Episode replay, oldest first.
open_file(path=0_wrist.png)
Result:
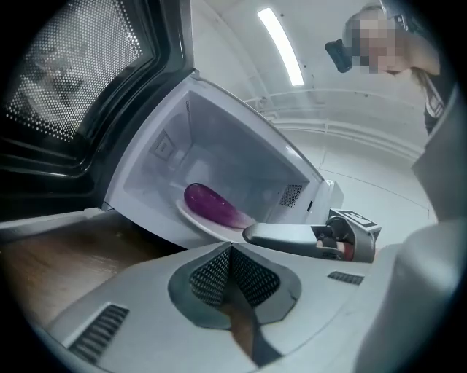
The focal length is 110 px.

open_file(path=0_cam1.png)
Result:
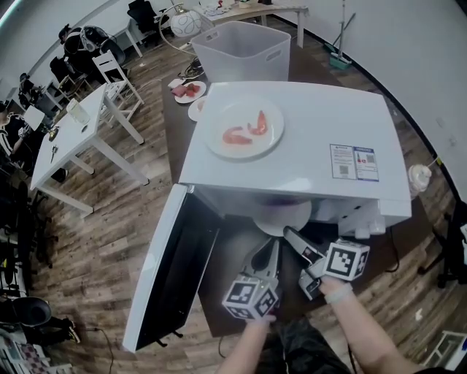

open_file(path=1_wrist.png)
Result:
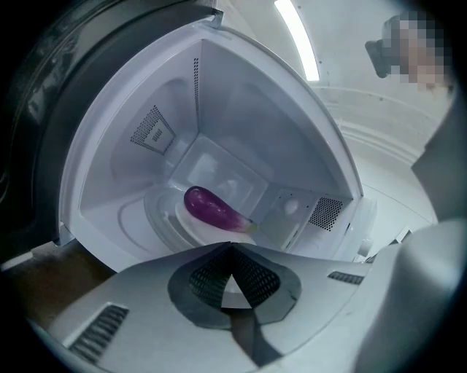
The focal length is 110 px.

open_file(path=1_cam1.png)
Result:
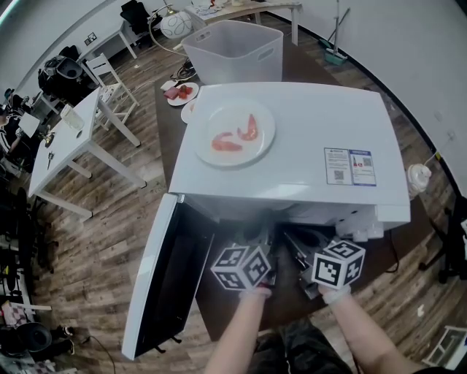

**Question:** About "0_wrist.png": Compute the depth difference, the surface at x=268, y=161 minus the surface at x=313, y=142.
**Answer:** I'd say -68.1 inches.

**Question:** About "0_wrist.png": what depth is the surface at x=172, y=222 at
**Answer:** Around 5.2 inches.

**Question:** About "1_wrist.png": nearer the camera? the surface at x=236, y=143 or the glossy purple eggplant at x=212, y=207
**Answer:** I'd say the glossy purple eggplant at x=212, y=207.

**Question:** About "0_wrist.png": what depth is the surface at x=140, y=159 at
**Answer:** That's 4.6 inches.

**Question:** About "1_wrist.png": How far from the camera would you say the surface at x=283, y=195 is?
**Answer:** Depth: 10.7 inches.

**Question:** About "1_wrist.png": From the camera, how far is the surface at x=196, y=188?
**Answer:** That's 6.0 inches.

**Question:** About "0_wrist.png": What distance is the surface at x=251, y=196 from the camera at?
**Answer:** Roughly 15.2 inches from the viewpoint.

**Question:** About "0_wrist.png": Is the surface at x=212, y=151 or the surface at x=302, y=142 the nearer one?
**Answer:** The surface at x=212, y=151 is in front.

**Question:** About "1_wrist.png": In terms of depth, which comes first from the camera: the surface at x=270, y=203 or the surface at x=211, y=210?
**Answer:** It looks like the surface at x=211, y=210 is nearer.

